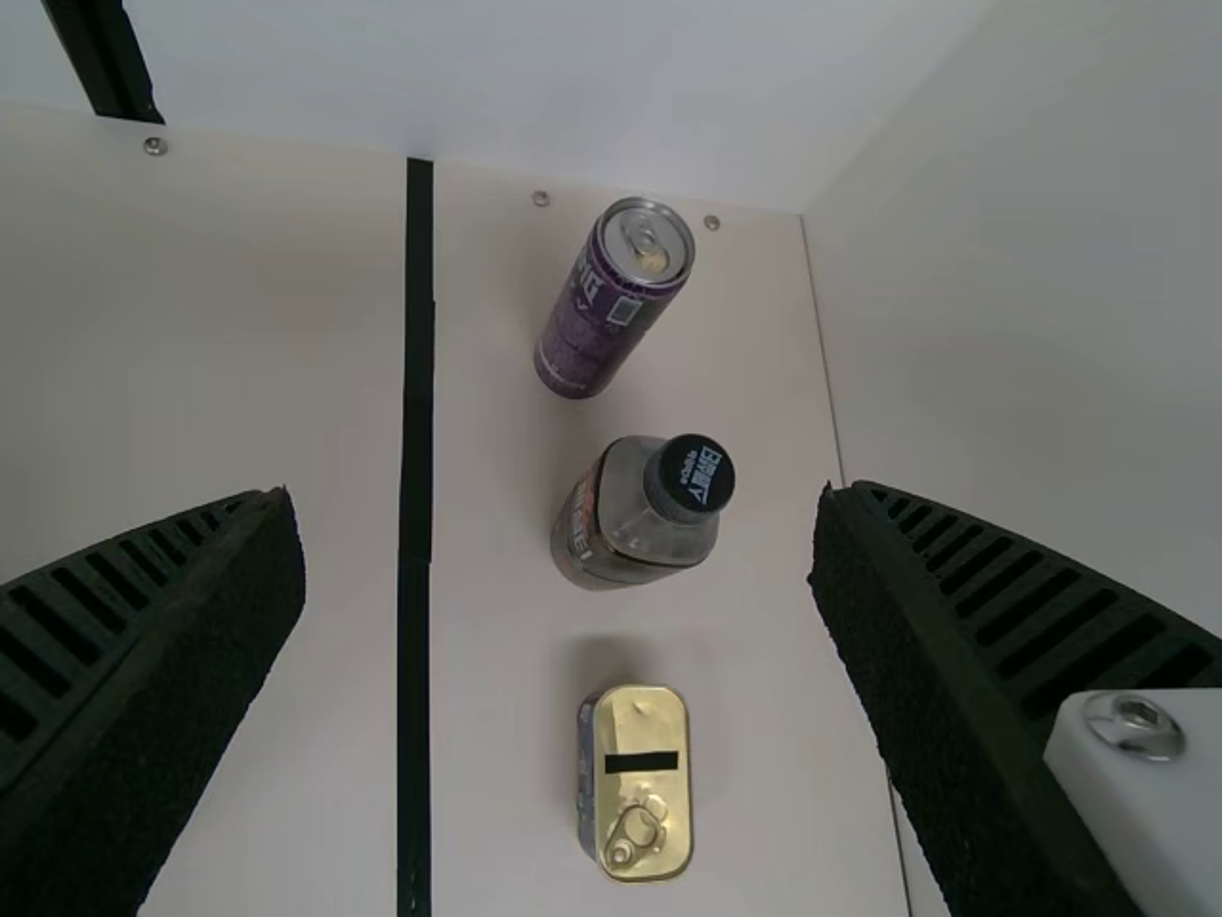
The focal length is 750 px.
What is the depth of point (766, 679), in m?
0.499
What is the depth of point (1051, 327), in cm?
40.5
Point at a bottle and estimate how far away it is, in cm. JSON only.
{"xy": [638, 516], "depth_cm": 36.0}
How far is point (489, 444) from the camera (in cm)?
49.1
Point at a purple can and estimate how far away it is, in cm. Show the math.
Location: (638, 253)
Endpoints: (570, 277), (653, 321)
Span in pixels = √((653 − 570)² + (321 − 277)²) = 94 px
Actual span ≈ 5.1 cm
Distance from the camera = focal length × actual span ÷ span in pixels = 750 × 5.1 ÷ 94 = 40.7 cm
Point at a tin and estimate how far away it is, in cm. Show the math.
Location: (634, 778)
Endpoints: (580, 786), (689, 781)
Span in pixels = √((689 − 580)² + (786 − 781)²) = 109 px
Actual span ≈ 6.1 cm
Distance from the camera = focal length × actual span ÷ span in pixels = 750 × 6.1 ÷ 109 = 42.0 cm
